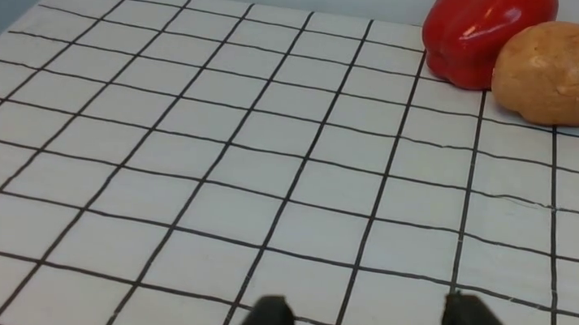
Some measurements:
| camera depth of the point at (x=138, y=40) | 0.530m |
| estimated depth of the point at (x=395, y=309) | 0.330m |
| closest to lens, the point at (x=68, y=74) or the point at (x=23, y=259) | The point at (x=23, y=259) |
